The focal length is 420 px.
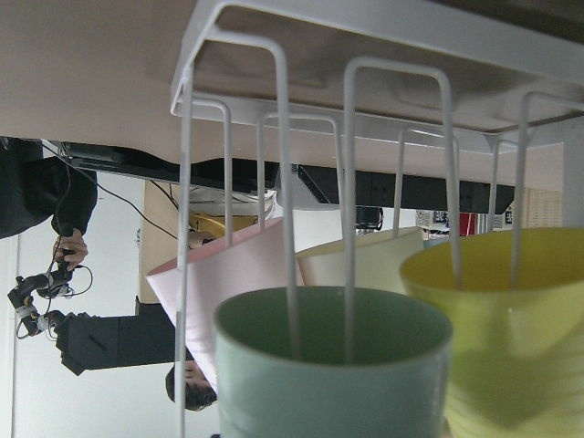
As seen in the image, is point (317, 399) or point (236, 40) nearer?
point (317, 399)

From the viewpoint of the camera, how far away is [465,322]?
134mm

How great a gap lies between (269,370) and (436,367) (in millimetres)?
43

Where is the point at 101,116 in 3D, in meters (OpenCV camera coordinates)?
(-0.135, -0.075, 0.300)

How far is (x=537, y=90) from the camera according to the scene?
0.20 meters

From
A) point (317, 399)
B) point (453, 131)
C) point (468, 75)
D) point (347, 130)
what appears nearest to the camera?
point (317, 399)

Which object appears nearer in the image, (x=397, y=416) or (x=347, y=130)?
(x=397, y=416)

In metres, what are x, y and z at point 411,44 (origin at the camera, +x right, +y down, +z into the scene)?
(0.035, -0.052, 0.125)

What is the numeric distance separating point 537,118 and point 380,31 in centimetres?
18.4

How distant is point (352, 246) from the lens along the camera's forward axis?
0.478ft

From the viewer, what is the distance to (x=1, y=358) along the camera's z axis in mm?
2121

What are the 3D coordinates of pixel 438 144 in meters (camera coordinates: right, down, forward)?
(0.098, -0.051, 0.284)

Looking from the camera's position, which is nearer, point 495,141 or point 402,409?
point 402,409

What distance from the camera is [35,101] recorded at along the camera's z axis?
0.873ft

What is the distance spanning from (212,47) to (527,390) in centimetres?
16.4

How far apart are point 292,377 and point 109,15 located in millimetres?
132

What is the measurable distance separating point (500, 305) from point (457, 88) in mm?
122

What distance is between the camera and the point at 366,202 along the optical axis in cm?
58.2

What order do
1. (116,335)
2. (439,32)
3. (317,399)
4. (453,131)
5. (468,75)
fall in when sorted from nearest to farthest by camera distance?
(317,399) → (439,32) → (468,75) → (453,131) → (116,335)

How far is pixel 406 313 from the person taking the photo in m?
0.15

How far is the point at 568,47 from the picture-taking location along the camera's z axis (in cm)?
14.8

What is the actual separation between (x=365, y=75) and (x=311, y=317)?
0.11m

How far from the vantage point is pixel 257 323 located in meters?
0.16
